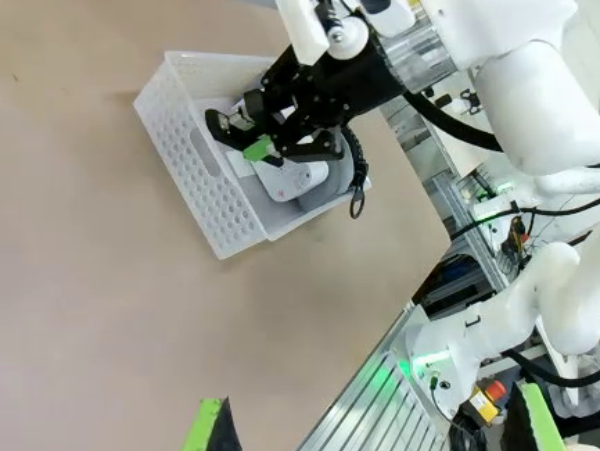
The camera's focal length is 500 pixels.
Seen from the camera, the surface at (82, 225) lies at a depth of 39.9 centimeters.
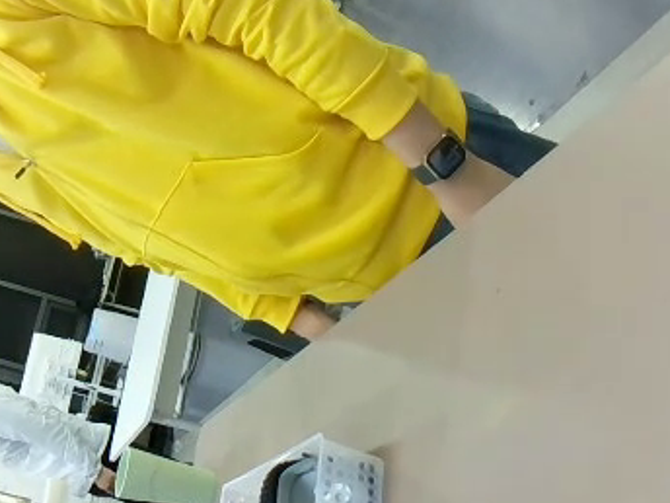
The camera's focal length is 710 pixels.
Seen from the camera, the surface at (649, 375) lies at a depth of 40.4 centimeters.
